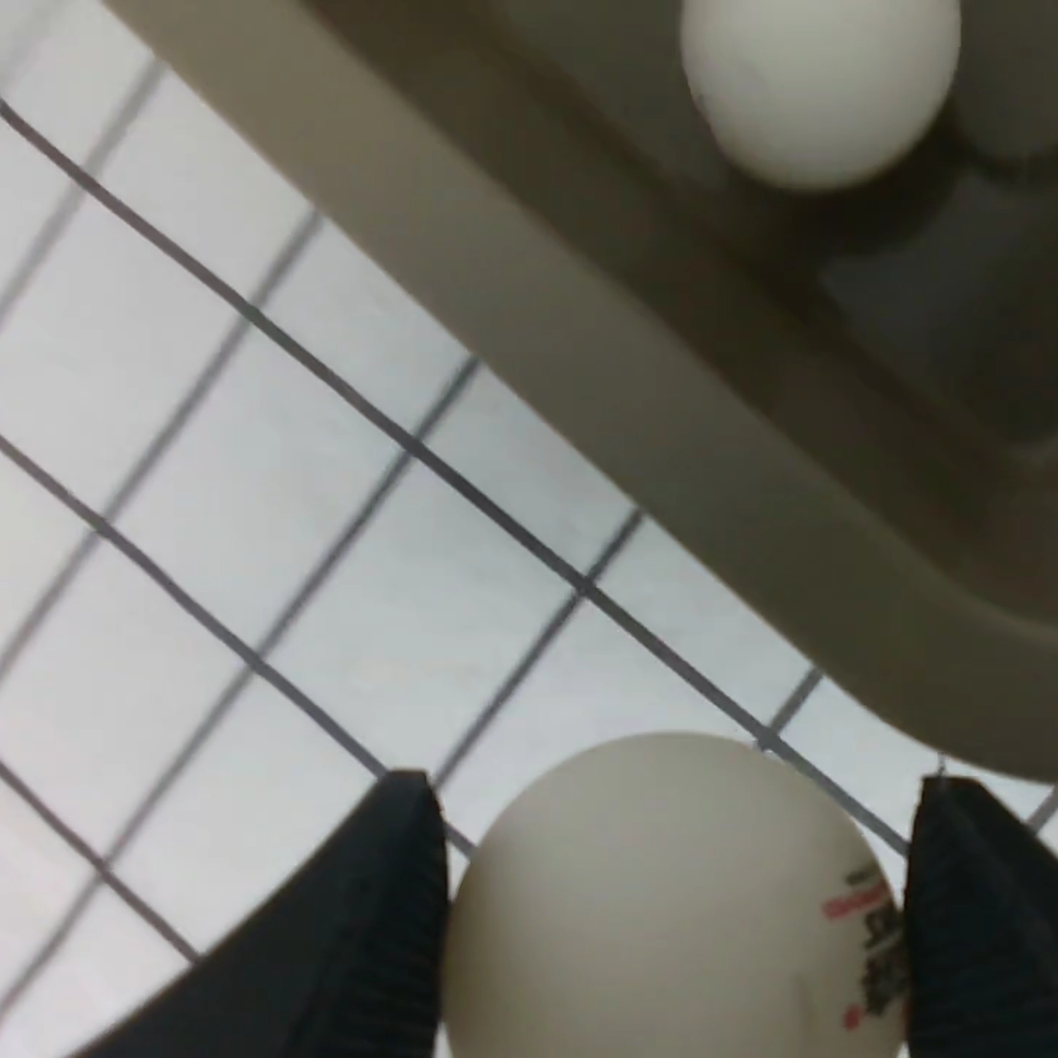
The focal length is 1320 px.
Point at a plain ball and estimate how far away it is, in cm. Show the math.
Location: (679, 927)
Opposite edges: (456, 896), (891, 896)
Apparent size = 891 − 456 = 435 px
Actual size ≈ 3.7 cm
Depth = focal length × actual size ÷ apparent size = 1320 × 3.7 ÷ 435 = 11.2 cm
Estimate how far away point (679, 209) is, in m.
0.209
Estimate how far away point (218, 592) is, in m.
0.236
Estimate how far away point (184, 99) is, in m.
0.243
